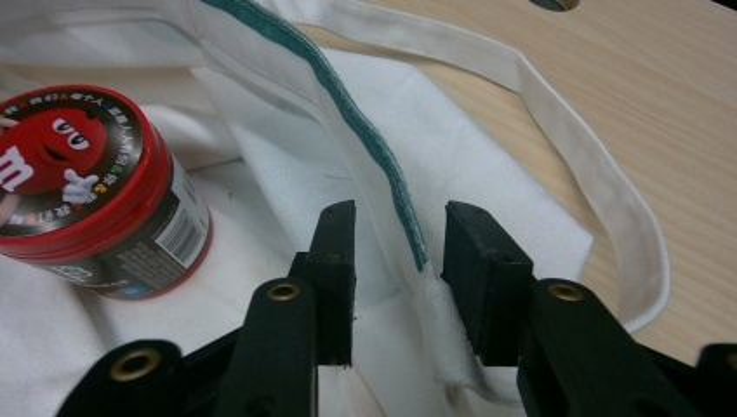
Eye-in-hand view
The surface at x=680, y=150 sits 246 millimetres from the camera.
In camera coordinates, the surface at x=127, y=167 has a depth of 125 millimetres.
Measured point to point, the surface at x=141, y=190 and the surface at x=164, y=73 are 104 millimetres apart.
Measured from the camera, the surface at x=546, y=153 is 237 millimetres away.
The picture puts the surface at x=101, y=285 at a depth of 150 millimetres.
The picture puts the surface at x=141, y=190 at a depth of 127 millimetres.
The distance separating the surface at x=680, y=150 and the surface at x=127, y=167 is roughly 310 millimetres.
